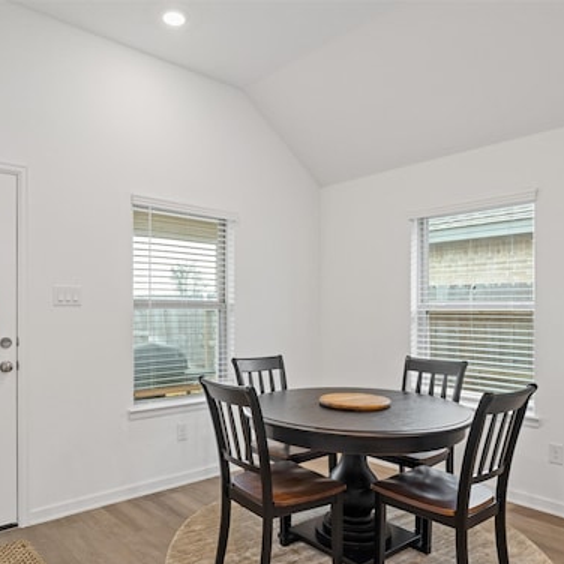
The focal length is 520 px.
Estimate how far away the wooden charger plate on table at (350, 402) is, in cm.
264.3
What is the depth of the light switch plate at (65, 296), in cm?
319.5
